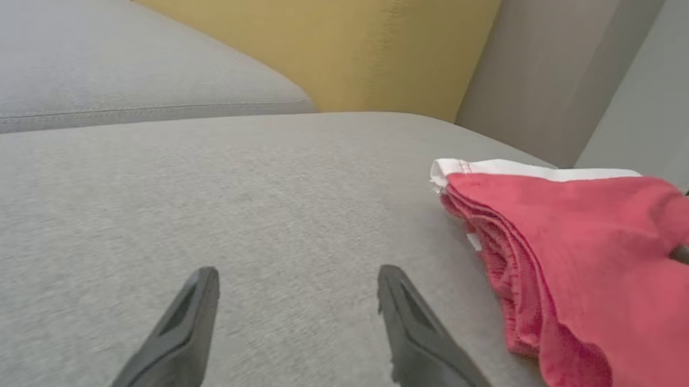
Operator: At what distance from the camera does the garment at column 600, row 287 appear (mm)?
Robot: 191 mm
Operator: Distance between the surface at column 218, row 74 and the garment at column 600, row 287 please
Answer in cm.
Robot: 56.3 cm
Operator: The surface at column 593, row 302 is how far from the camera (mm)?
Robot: 181 mm
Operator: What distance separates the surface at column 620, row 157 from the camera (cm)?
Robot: 93.2 cm
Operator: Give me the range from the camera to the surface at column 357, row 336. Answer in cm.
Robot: 16.5 cm
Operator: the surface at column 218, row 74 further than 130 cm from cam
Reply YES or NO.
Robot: NO
